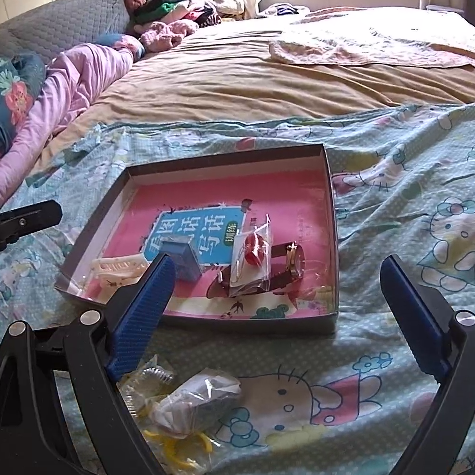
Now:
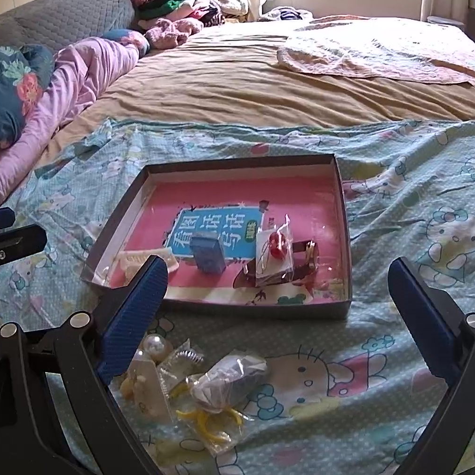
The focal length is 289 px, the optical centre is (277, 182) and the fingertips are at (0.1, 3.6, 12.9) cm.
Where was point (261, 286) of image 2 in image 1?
[236, 296]
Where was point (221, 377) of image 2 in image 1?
[184, 400]
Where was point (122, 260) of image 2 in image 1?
[97, 268]
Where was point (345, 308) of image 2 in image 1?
[332, 320]
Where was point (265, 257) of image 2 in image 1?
[241, 262]
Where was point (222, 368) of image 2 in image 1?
[187, 389]
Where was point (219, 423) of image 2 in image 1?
[188, 448]
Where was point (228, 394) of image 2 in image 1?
[192, 420]
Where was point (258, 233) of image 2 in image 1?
[237, 235]
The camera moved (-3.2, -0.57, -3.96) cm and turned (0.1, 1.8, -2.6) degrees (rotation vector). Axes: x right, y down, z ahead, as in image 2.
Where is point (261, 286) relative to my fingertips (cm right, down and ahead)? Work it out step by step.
In image 1: (236, 296)
Lens distortion: small
Without the rotation = (236, 296) rotated by (-0.1, -1.8, 2.6) degrees = (221, 295)
Parallax in x = 221 - 261 = -40 px
Pixels from centre = 221 - 277 = -56 px
Depth = (focal length * move right - pixels from centre * move ahead) / parallax = (289 * (-3.2) - (-56) * (-3.96)) / (-40) = (-924.8 - 221.76) / (-40) = -1146.56 / (-40) = 28.7 cm
Right of the camera: about -1.7 cm
Down from the camera: about 10.9 cm
Offset = (right, down, depth) - fingertips = (-1.7, 10.9, 28.7) - (0.1, 3.6, 12.9) = (-1.8, 7.3, 15.8) cm
Between the fingers? no
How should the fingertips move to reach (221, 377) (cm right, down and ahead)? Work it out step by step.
In image 1: (184, 400)
Lens distortion: too large to triangulate
Depth: about 18.9 cm
Right of the camera: about -4.5 cm
Down from the camera: about 15.6 cm
Offset = (right, down, depth) - fingertips = (-4.5, 15.6, 18.9) - (0.1, 3.6, 12.9) = (-4.6, 12.0, 6.0) cm
Between the fingers? no
